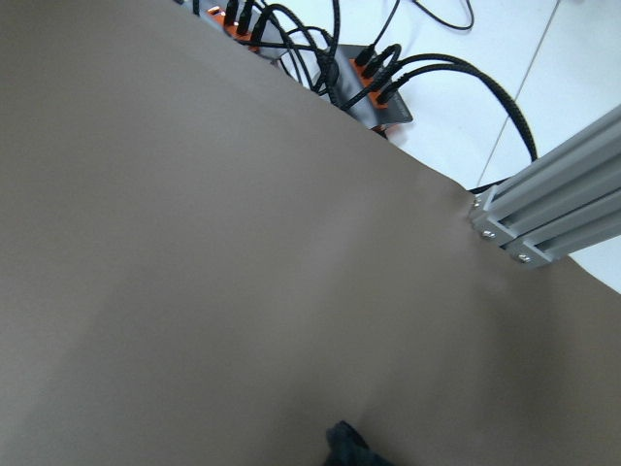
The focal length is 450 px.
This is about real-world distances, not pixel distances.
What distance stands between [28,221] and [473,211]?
0.28 metres

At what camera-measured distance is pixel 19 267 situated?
0.24 metres

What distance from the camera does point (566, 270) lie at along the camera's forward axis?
0.33 metres

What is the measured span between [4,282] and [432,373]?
245 millimetres

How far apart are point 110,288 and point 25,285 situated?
0.04 meters

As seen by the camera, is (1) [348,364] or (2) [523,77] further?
(2) [523,77]

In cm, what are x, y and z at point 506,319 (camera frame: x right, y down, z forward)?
(13.0, 5.6, 30.1)

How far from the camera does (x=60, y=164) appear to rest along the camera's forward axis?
0.875ft

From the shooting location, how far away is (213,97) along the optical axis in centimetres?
30.8

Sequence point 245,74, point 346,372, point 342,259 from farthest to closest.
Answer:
point 245,74 → point 342,259 → point 346,372

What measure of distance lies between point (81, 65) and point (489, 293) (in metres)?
0.31

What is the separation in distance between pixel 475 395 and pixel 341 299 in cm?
10.2

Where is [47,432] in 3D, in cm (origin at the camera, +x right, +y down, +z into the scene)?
(-13.0, 9.7, 22.0)

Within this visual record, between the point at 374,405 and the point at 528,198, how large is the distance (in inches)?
6.00

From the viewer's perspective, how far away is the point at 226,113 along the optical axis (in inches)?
12.04

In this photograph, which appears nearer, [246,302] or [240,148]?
[246,302]

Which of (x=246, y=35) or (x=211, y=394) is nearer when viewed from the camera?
(x=211, y=394)

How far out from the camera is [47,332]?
23.5 centimetres

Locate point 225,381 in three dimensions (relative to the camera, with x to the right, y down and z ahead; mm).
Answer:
(-46, 79, 244)

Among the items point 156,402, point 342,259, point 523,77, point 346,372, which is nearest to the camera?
point 156,402

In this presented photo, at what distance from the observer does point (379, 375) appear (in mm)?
265

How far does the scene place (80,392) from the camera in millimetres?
228

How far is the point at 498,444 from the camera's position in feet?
0.88
